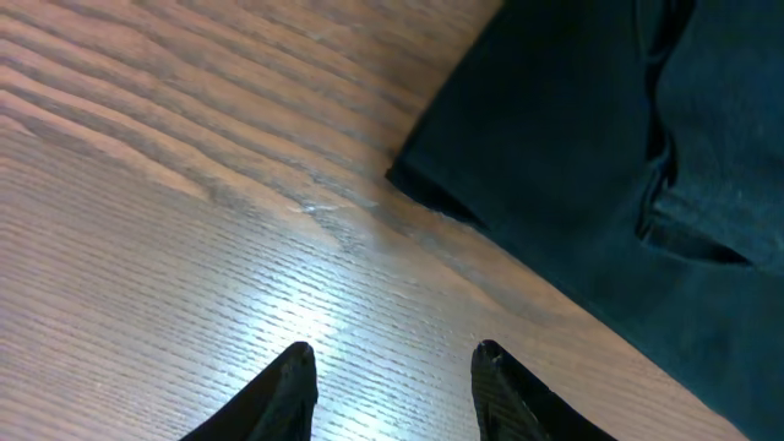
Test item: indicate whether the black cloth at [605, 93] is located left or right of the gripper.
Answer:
Aligning the TCP with the black cloth at [605, 93] requires a shift to the right.
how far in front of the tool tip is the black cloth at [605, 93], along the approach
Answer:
Moving straight along its axis, the tool tip reaches the level of the black cloth at [605, 93] after 9.9 centimeters.
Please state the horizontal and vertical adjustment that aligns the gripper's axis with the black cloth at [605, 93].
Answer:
In the tool frame, pointing the fingers straight at the black cloth at [605, 93] calls for a shift of 8.7 centimeters right and 4.8 centimeters up.
